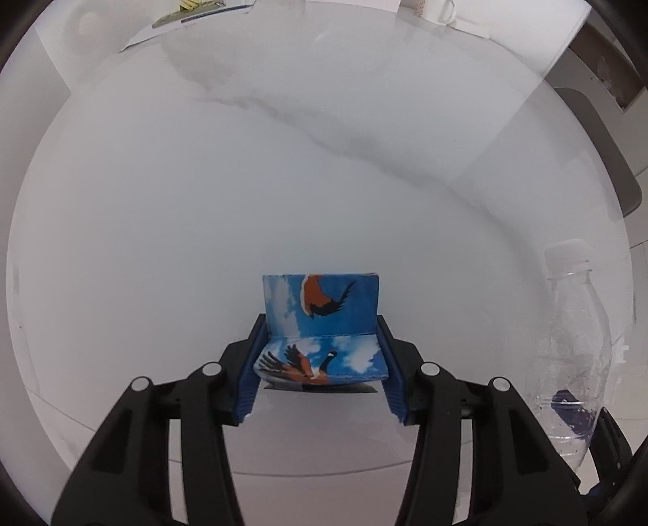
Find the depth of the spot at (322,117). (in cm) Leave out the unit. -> 18.3
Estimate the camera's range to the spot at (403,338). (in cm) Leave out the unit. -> 14.2
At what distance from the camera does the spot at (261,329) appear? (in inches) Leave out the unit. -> 3.8
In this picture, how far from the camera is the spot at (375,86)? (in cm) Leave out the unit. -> 20.2
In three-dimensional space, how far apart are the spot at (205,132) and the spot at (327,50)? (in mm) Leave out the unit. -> 187
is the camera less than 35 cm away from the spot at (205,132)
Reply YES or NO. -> YES
